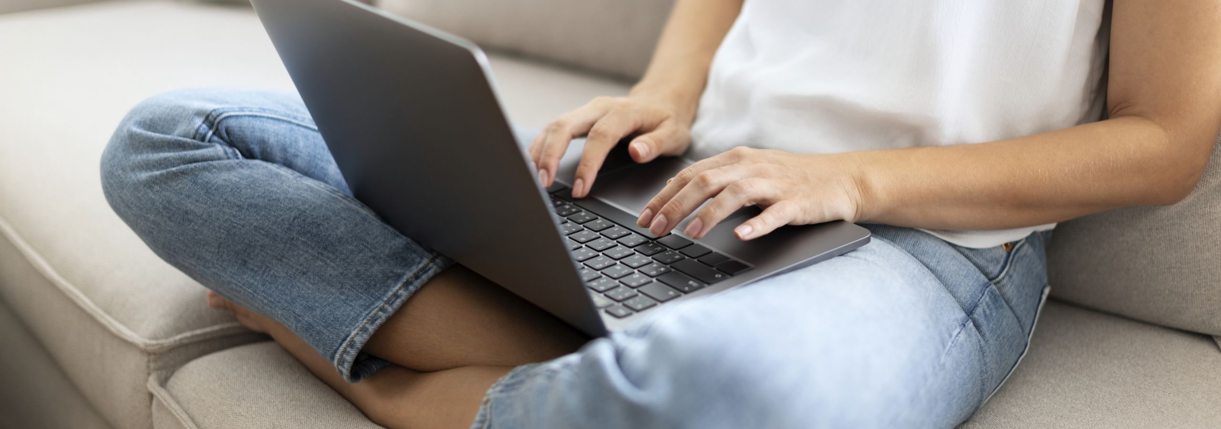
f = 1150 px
In the actual world, the laptop trackpad at column 645, row 187 is how far from the jeans cuff at column 387, row 309, in centimetres? -> The vector from the laptop trackpad at column 645, row 187 to the jeans cuff at column 387, row 309 has a length of 26.2 cm.
Depth estimate for the jeans cuff at column 387, row 309, please. Use centimetres. -> The depth of the jeans cuff at column 387, row 309 is 91.8 cm.
